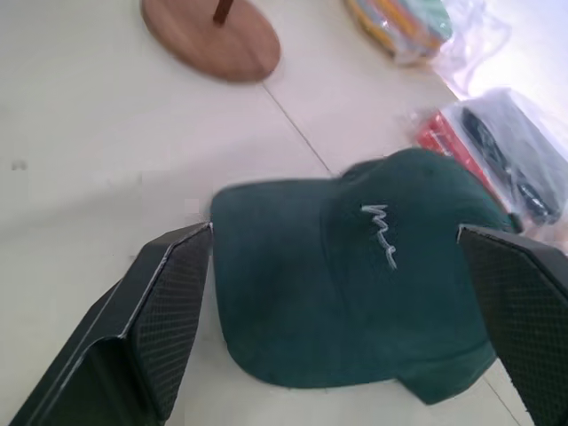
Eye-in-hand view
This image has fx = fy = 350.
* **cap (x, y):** (354, 292)
